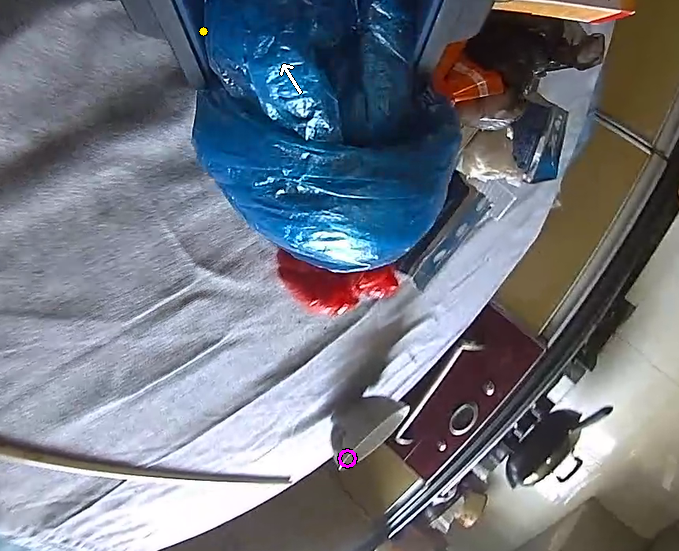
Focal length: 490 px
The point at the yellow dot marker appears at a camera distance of 8.9 cm.
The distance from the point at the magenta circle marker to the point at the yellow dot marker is 55.2 cm.
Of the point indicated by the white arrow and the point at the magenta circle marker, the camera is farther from the point at the magenta circle marker.
